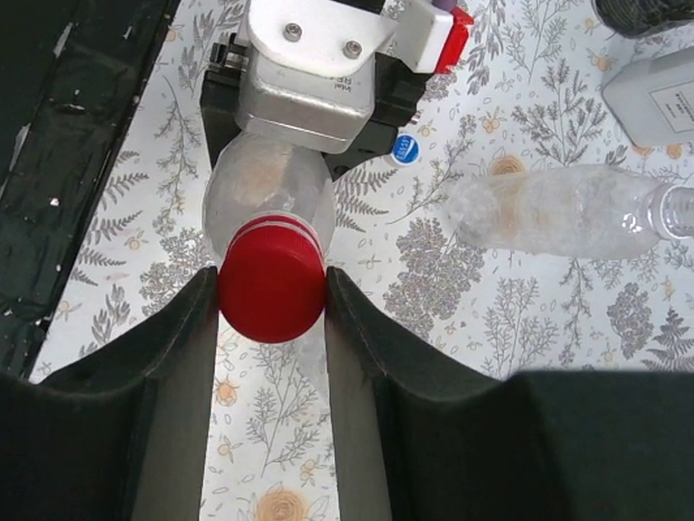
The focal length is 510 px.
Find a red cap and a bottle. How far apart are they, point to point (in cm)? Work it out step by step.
Red cap: pixel (272, 279), depth ≈ 14.0 cm
Bottle: pixel (582, 211), depth ≈ 32.0 cm
Gap across the image ≈ 19.5 cm
Depth gap = 32.0 − 14.0 = 18.0 cm
Distance = √(gap across the image² + depth gap²) = √(19.5² + 18.0²) = 26.5 cm
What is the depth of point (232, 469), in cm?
43.1
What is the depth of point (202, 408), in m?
0.111
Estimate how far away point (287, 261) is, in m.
0.139
